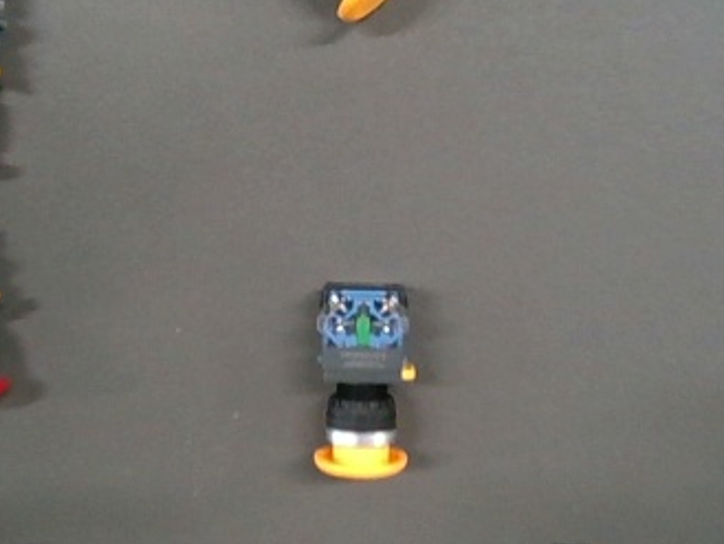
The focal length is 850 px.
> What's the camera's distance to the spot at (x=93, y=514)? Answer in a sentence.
The depth at the spot at (x=93, y=514) is 0.382 meters.
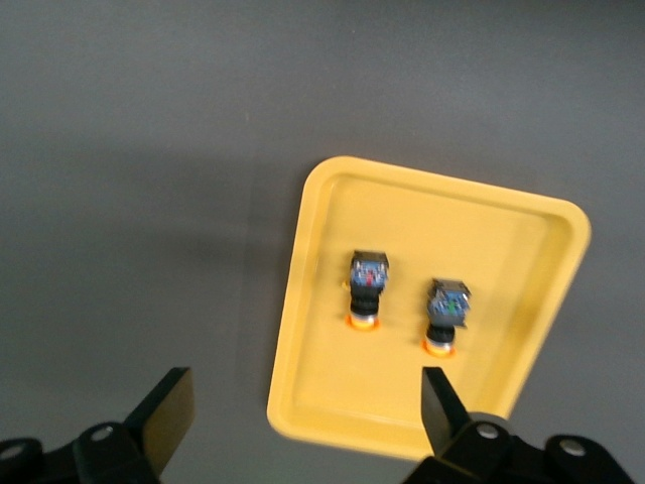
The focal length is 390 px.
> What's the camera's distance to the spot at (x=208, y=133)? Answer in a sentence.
The depth at the spot at (x=208, y=133) is 0.366 meters.
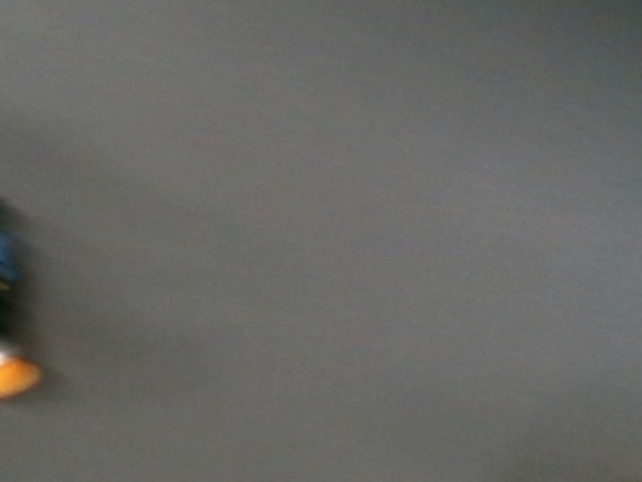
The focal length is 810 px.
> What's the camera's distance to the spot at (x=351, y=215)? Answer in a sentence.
The depth at the spot at (x=351, y=215) is 0.330 meters.
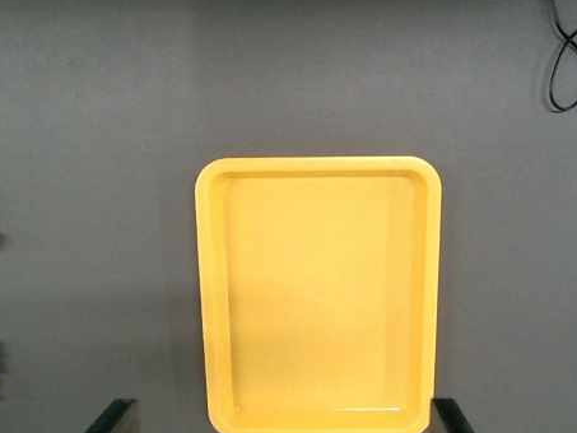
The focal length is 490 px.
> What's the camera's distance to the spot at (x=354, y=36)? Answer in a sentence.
The depth at the spot at (x=354, y=36) is 0.529 meters.
